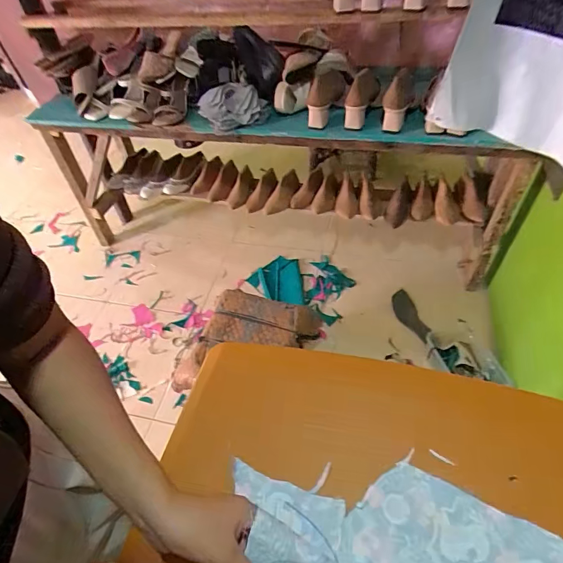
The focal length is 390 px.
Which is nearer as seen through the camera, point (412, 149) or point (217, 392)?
point (217, 392)

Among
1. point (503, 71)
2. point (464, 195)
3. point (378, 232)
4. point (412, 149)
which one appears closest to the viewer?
point (503, 71)

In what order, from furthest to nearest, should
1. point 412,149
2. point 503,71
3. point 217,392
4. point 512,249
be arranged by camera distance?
point 512,249
point 412,149
point 503,71
point 217,392

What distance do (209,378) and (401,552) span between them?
0.28m

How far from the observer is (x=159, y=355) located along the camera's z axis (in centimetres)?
134.6

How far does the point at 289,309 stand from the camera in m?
1.10

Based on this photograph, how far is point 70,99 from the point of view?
125.5cm

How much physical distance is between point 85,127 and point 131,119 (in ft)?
0.55

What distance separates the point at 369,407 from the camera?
1.534 ft

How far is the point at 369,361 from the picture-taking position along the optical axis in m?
0.50

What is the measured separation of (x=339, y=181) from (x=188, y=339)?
80.4 centimetres

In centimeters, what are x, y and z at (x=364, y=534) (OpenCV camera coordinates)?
(8.3, 25.5, 39.1)

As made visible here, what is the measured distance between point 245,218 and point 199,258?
257 mm

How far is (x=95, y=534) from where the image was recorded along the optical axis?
49.2 cm

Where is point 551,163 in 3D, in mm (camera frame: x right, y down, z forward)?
(664, -291, 955)

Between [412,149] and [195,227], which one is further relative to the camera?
[195,227]

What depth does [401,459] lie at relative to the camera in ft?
1.43

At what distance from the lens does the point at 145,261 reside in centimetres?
163.3

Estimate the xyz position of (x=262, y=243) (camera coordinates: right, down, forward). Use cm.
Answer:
(-7.7, -15.8, 160.3)

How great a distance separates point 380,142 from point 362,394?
76.5 cm

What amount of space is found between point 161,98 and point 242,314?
699 mm

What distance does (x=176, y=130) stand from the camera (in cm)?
114.6

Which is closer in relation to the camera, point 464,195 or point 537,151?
point 537,151
